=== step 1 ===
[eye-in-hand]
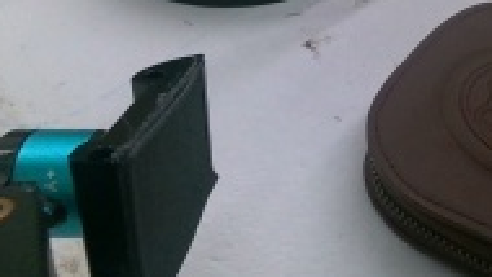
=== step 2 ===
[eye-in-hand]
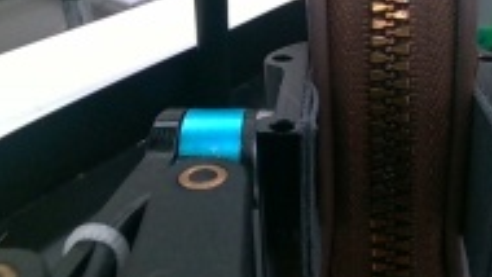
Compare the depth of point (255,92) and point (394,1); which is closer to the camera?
point (394,1)
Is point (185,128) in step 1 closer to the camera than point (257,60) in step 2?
yes
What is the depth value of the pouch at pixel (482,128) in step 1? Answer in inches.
6.6 in
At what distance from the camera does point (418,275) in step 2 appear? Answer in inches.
3.8 in
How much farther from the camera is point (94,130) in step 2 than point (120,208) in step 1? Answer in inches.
5.0 in
